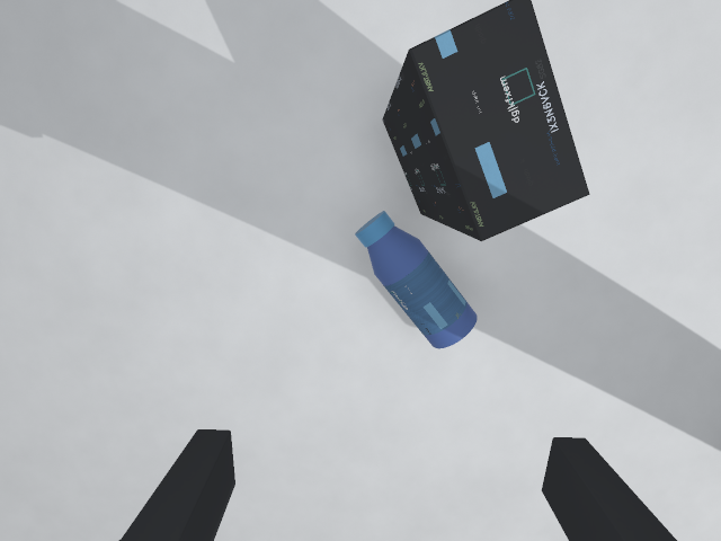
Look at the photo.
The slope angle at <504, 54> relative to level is 0 degrees.
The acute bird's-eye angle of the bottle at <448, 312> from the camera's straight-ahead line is 36 degrees.
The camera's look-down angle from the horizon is 77 degrees.
